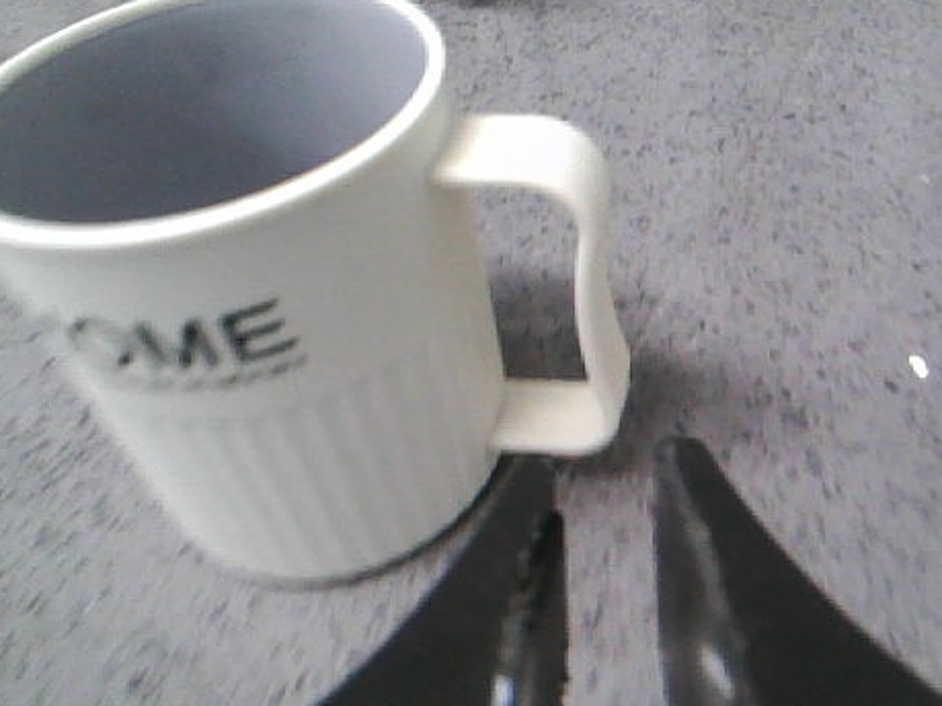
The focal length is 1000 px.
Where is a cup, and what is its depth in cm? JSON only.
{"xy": [249, 271], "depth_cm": 14.1}
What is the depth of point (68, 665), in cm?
18.9
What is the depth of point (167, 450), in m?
0.168
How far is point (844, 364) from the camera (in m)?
0.227
